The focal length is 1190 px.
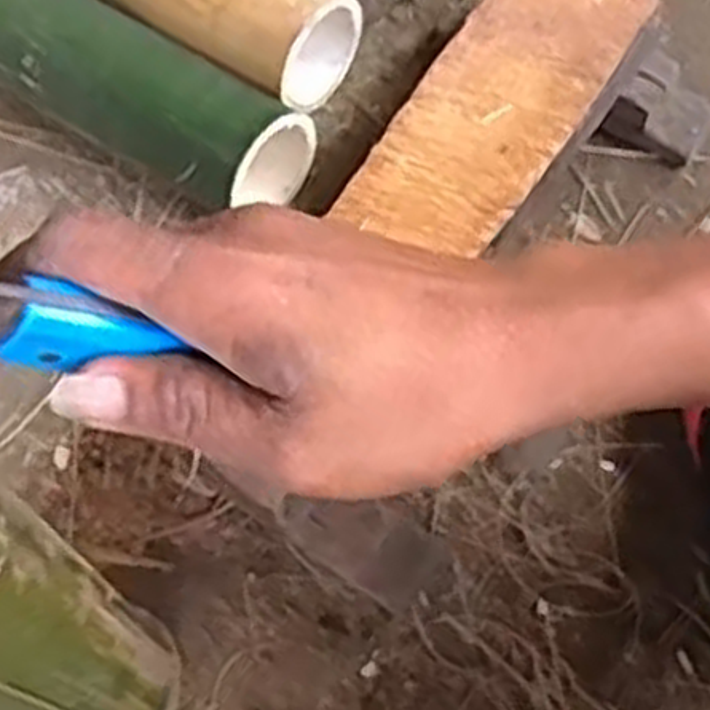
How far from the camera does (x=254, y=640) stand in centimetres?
78.0

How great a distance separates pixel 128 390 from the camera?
11.87 inches

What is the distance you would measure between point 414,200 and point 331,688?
318 mm

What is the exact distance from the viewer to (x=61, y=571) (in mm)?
521

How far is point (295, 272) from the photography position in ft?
0.966

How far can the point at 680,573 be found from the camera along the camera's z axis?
0.767 m

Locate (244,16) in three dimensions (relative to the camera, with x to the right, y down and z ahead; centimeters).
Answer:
(-7.7, -24.5, 87.9)

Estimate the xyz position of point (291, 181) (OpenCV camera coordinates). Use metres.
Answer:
(-0.045, -0.129, 0.894)

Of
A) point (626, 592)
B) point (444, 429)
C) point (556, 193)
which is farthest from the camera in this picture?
point (556, 193)

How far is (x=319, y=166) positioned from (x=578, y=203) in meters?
0.199

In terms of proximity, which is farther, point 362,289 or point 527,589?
point 527,589

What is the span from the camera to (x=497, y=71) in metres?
0.802

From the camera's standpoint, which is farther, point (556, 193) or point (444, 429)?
point (556, 193)

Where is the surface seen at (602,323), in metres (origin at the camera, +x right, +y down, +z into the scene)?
(0.064, -0.008, 0.300)

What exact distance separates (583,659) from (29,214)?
53.2 cm

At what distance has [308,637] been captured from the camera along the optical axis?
777 mm

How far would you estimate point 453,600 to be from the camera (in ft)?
2.556

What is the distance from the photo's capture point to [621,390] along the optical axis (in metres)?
0.303

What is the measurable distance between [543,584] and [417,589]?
3.31 inches

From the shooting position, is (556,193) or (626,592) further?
(556,193)

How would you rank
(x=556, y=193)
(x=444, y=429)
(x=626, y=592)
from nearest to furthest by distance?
(x=444, y=429) < (x=626, y=592) < (x=556, y=193)

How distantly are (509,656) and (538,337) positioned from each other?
0.491m

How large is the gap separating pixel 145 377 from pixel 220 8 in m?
0.639
